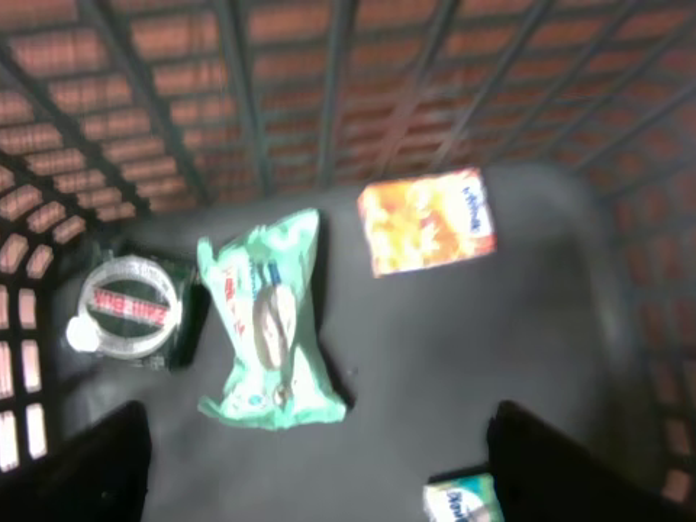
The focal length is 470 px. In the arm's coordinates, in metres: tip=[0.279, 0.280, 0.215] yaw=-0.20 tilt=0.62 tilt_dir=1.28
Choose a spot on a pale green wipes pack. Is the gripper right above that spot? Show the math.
Pale green wipes pack: pixel (280, 396)
Going straight down, the gripper lands at: (291, 372)
Offset right in the image ≈ -0.006 m
Offset up in the image ≈ -0.012 m
Image right, in the arm's axes = (cos(yaw), sin(yaw)) = (cos(-0.20), sin(-0.20)) = (0.980, -0.199)
Image up, in the arm's axes = (-sin(yaw), cos(yaw)) = (0.199, 0.980)
Move = offset right · image right + offset up · image up = -0.006 · (0.980, -0.199) + (-0.012) · (0.199, 0.980) = (-0.008, -0.011) m
Target = tip + move = (0.279, 0.280) + (-0.008, -0.011) = (0.271, 0.269) m
Length of the move = √((-0.008)² + (-0.011)²) = 0.014 m
Lined up (within 0.02 m)? 0.014 < 0.02, so yes
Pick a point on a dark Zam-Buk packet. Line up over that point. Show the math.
Dark Zam-Buk packet: pixel (135, 324)
Going straight down, the gripper lands at: (291, 372)
Offset right in the image ≈ -0.090 m
Offset up in the image ≈ 0.026 m
Image right, in the arm's axes = (cos(yaw), sin(yaw)) = (cos(-0.20), sin(-0.20)) = (0.980, -0.199)
Image up, in the arm's axes = (-sin(yaw), cos(yaw)) = (0.199, 0.980)
Move = offset right · image right + offset up · image up = -0.090 · (0.980, -0.199) + 0.026 · (0.199, 0.980) = (-0.083, 0.043) m
Target = tip + move = (0.279, 0.280) + (-0.083, 0.043) = (0.196, 0.323) m
Length of the move = √((-0.083)² + 0.043²) = 0.093 m
Lined up already (within 0.02 m)? 0.093 ≥ 0.02, so no
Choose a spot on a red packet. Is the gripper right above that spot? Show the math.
Red packet: pixel (425, 218)
Going straight down, the gripper lands at: (291, 372)
Offset right in the image ≈ 0.078 m
Offset up in the image ≈ 0.091 m
Image right, in the arm's axes = (cos(yaw), sin(yaw)) = (cos(-0.20), sin(-0.20)) = (0.980, -0.199)
Image up, in the arm's axes = (-sin(yaw), cos(yaw)) = (0.199, 0.980)
Move = offset right · image right + offset up · image up = 0.078 · (0.980, -0.199) + 0.091 · (0.199, 0.980) = (0.095, 0.074) m
Target = tip + move = (0.279, 0.280) + (0.095, 0.074) = (0.374, 0.354) m
Length of the move = √(0.095² + 0.074²) = 0.120 m
Lined up (within 0.02 m)? 0.120 ≥ 0.02, so no
